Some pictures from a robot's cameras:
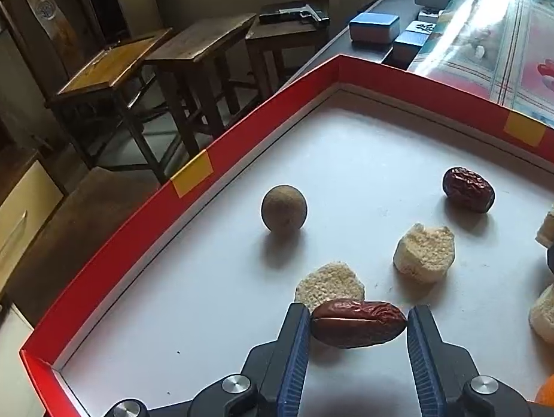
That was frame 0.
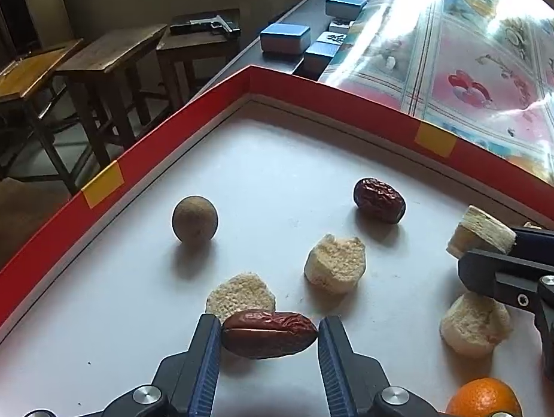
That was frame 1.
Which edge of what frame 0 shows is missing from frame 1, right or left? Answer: left
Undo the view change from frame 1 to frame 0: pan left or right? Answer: right
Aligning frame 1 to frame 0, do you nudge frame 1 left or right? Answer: right
